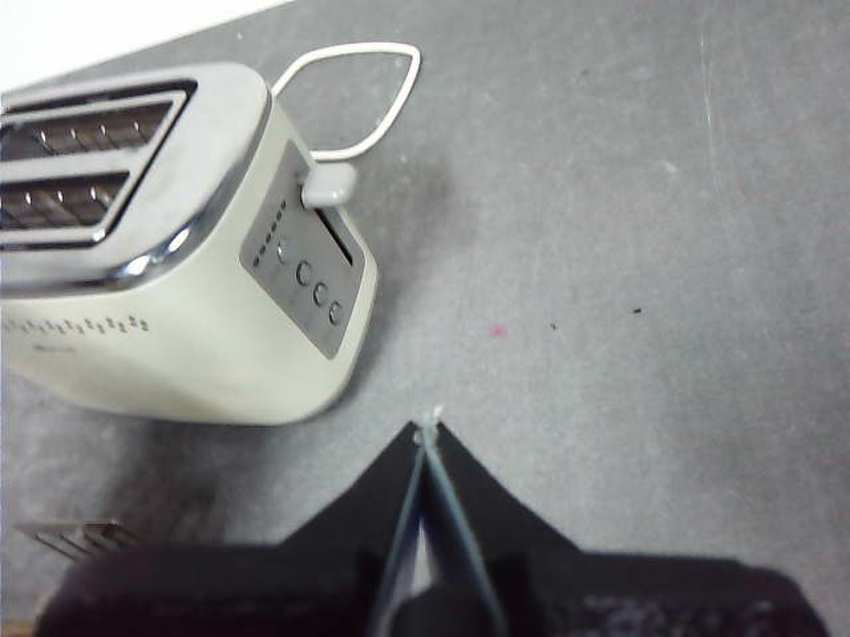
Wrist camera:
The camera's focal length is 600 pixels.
Which way would a fan aimed from the button at column 320, row 292 at the toaster push the air, left or right as seen by the camera?
=> left
For a narrow frame that holds only half the photo, left or right, which half should go in so the toaster is excluded?
=> right
